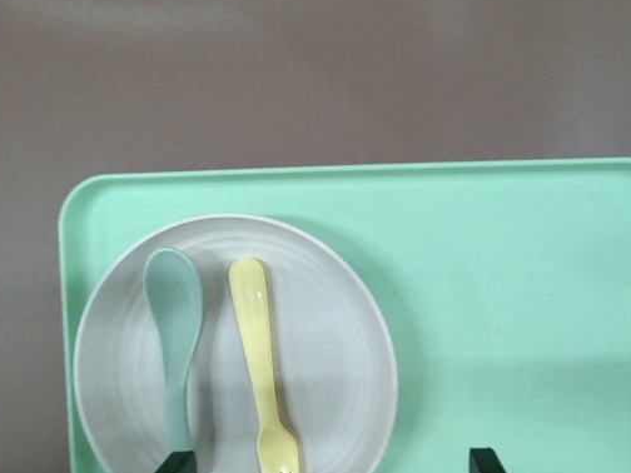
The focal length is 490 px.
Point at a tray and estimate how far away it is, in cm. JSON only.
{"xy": [528, 282], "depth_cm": 28.8}
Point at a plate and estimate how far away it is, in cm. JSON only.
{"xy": [333, 350], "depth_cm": 29.8}
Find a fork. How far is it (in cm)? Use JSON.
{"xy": [278, 449], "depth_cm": 29.8}
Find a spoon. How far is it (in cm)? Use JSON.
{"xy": [172, 284], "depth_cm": 29.0}
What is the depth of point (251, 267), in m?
0.295
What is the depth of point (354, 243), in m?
0.299
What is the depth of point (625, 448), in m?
0.286
